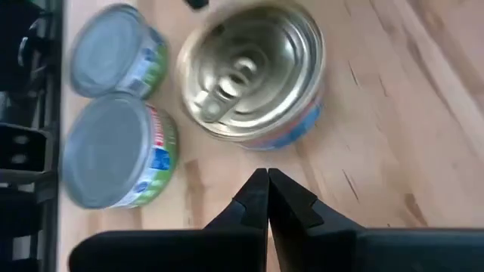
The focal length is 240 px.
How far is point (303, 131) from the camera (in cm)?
14.4
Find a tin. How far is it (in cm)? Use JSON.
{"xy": [251, 63], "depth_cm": 13.0}
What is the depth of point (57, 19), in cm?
31.3
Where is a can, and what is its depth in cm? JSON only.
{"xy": [119, 154], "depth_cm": 17.0}
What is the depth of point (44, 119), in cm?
25.8
